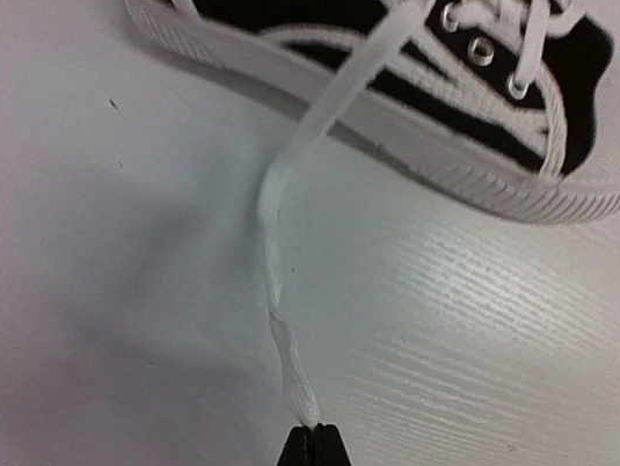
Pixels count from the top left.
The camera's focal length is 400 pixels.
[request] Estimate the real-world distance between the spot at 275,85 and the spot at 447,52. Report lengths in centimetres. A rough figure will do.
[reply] approx 7 cm
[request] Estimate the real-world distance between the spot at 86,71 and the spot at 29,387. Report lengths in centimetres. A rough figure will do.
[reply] approx 16 cm
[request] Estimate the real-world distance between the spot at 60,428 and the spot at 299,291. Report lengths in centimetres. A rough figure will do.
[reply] approx 14 cm
